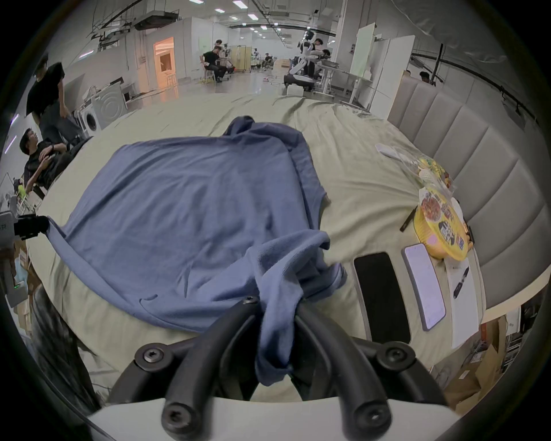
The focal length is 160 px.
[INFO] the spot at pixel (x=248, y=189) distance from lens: 283 millimetres
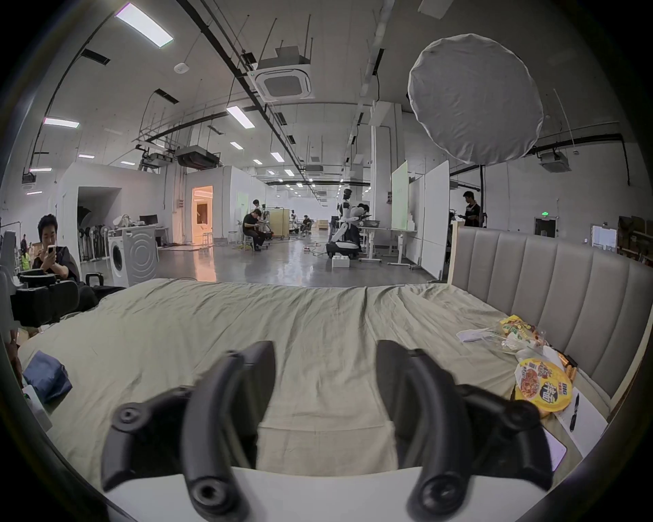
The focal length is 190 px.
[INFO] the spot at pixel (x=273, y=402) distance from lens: 303 millimetres
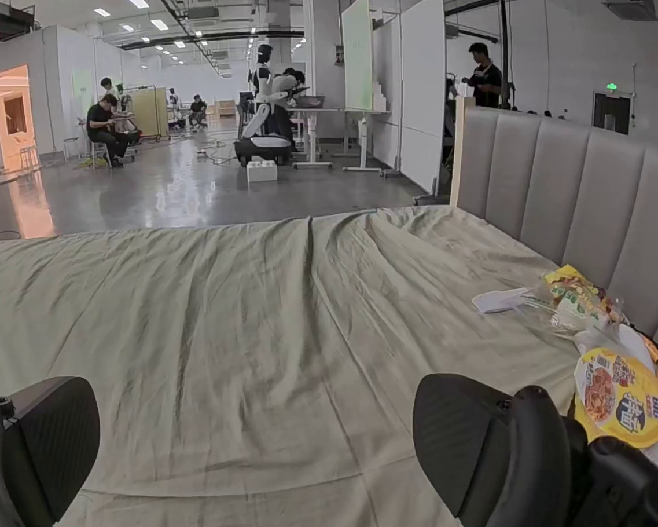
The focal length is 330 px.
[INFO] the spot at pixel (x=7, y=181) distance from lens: 3587 millimetres
